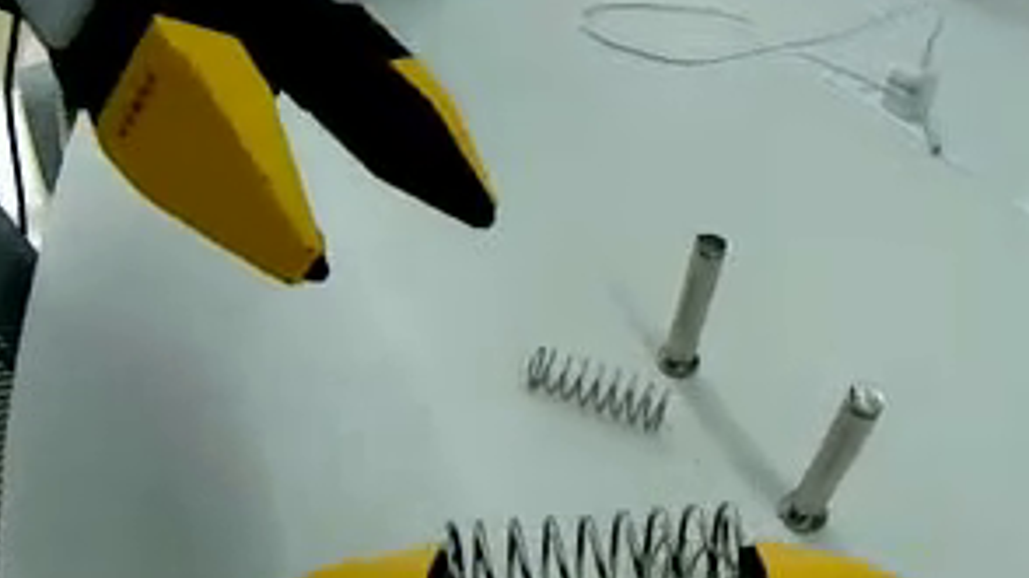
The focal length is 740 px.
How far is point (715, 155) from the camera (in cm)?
44.5
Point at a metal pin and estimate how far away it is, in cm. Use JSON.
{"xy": [855, 415], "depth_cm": 19.5}
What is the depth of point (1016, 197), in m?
0.47
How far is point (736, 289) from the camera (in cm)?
33.1
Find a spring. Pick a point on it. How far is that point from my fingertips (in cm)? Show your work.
Where the fingertips would meet: at (623, 541), depth ~ 12.5 cm
Spring: at (607, 390), depth ~ 25.8 cm
Ahead = object depth - fingertip depth = 25.8 - 12.5 = 13.3 cm
Right of the fingertips ~ -0.2 cm
Down from the fingertips ~ 0.5 cm
Total distance = sqrt(ahead**2 + right**2 + down**2) = sqrt(13.3**2 + (-0.2)**2 + 0.5**2) = 13.3 cm
